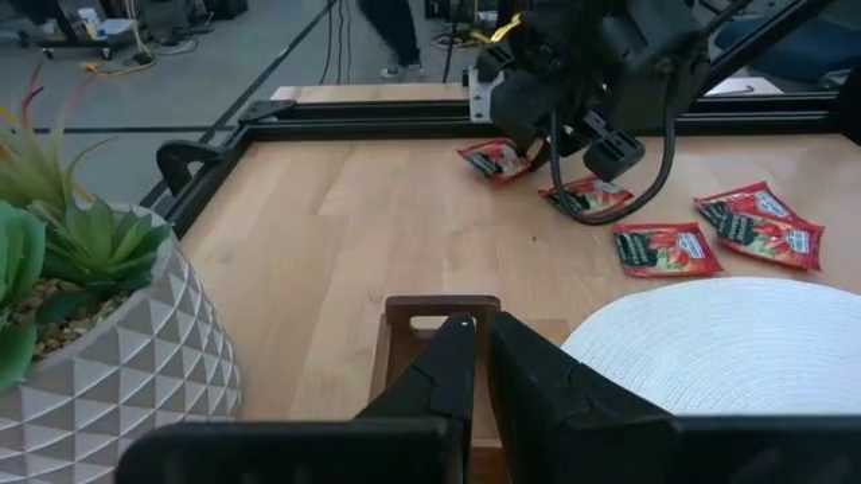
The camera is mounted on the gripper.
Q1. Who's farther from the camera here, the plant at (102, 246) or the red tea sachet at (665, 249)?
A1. Farther: the red tea sachet

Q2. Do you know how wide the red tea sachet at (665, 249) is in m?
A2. Probably around 0.073 m.

